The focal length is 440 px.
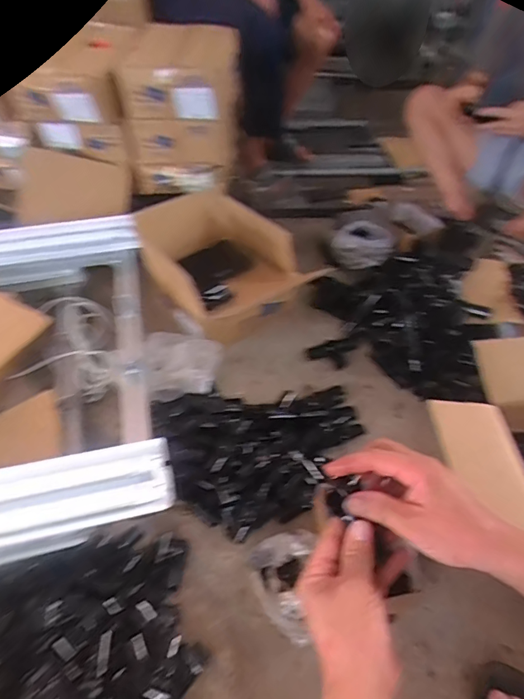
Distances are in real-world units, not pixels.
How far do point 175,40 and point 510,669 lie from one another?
1762 millimetres

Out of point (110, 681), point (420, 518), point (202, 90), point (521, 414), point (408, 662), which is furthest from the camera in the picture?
point (202, 90)

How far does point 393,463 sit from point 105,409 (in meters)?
0.767

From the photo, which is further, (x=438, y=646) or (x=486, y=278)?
(x=486, y=278)

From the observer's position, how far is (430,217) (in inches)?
64.41

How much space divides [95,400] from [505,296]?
3.485 feet

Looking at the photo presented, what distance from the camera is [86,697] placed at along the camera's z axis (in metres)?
0.608

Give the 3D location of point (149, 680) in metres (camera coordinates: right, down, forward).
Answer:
(-0.162, 0.479, 0.634)

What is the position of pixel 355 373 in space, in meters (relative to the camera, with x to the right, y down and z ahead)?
(0.235, 0.060, 1.104)

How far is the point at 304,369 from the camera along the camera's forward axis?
1118mm

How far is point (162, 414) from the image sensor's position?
0.959 meters

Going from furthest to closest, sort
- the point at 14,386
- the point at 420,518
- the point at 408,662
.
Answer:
the point at 14,386 → the point at 408,662 → the point at 420,518

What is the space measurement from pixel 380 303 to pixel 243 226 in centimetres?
44.8

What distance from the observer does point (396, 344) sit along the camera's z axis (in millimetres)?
1089

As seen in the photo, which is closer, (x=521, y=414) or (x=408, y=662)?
(x=408, y=662)

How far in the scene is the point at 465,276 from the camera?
3.784ft

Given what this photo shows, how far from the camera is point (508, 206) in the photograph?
1.686 m

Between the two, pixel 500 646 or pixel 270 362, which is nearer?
pixel 500 646

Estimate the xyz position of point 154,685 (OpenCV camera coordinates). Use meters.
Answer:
(-0.153, 0.477, 0.622)

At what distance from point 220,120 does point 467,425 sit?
1.189m

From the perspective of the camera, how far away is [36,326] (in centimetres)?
105.7

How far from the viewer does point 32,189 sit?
1570 millimetres

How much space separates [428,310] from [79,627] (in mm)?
1000
